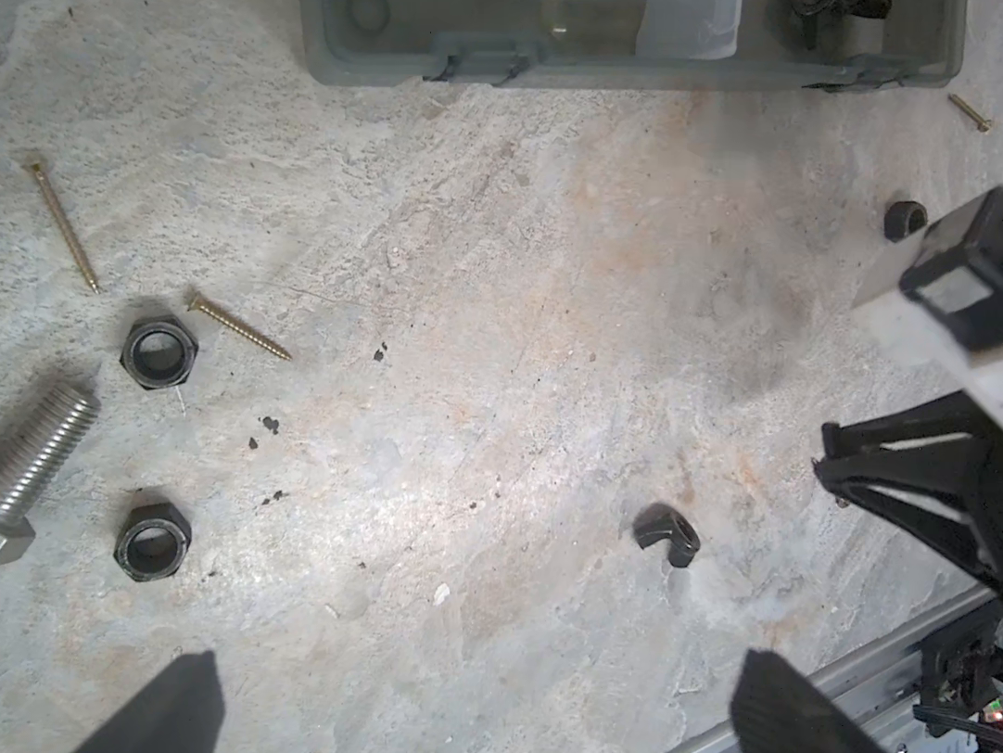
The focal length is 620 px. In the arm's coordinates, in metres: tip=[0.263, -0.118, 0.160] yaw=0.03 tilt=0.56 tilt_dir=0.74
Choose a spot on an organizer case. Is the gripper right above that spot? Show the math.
Organizer case: at (679, 67)
Going straight down, the gripper lands at: (293, 429)
Offset right in the image ≈ 0.130 m
Offset up in the image ≈ 0.123 m
Image right, in the arm's axes = (cos(yaw), sin(yaw)) = (cos(0.03), sin(0.03)) = (1.000, 0.030)
Image up, in the arm's axes = (-sin(yaw), cos(yaw)) = (-0.030, 1.000)
Move = offset right × image right + offset up × image up = 0.130 × (1.000, 0.030) + 0.123 × (-0.030, 1.000) = (0.126, 0.127) m
Goal = tip + move = (0.263, -0.118) + (0.126, 0.127) = (0.389, 0.009) m
Distance to move = √(0.126² + 0.127²) = 0.179 m
Lined up (within 0.02 m)? 0.179 ≥ 0.02, so no
